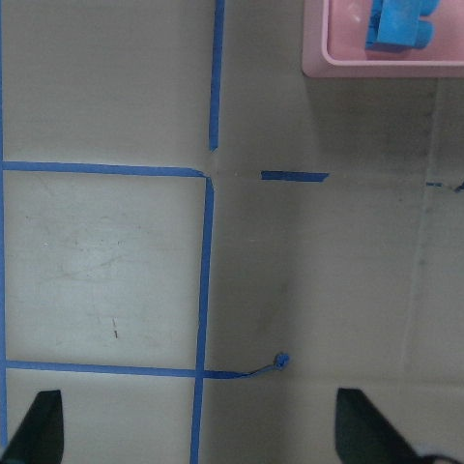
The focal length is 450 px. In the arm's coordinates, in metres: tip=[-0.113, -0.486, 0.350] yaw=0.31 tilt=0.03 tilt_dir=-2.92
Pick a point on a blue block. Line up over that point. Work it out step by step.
Blue block: at (397, 29)
Going straight down, the gripper lands at: (188, 249)
Gap right in the picture: about 0.209 m
Gap up in the picture: about 0.221 m
Picture right, in the arm's axes = (cos(yaw), sin(yaw)) = (cos(0.31), sin(0.31)) = (0.952, 0.305)
Picture up, in the arm's axes = (-sin(yaw), cos(yaw)) = (-0.305, 0.952)
Move = gap right * picture right + gap up * picture up = 0.209 * (0.952, 0.305) + 0.221 * (-0.305, 0.952) = (0.132, 0.274) m
Target = tip + move = (-0.113, -0.486) + (0.132, 0.274) = (0.019, -0.212) m
Length of the move = sqrt(0.132^2 + 0.274^2) = 0.304 m
Lined up before the move (within 0.02 m)? 0.304 >= 0.02, so no
